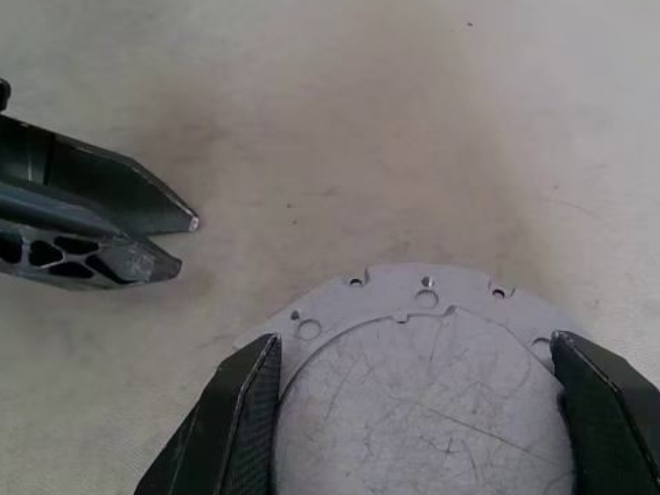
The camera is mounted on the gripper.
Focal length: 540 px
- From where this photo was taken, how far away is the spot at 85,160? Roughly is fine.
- 0.18 m.
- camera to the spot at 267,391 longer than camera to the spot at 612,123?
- No.
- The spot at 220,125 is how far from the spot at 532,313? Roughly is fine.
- 0.16 m.
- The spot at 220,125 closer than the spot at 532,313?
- No.
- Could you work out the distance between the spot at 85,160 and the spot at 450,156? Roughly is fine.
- 0.12 m.
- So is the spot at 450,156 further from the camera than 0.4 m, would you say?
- No.
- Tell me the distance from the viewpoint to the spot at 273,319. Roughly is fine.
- 0.12 m.
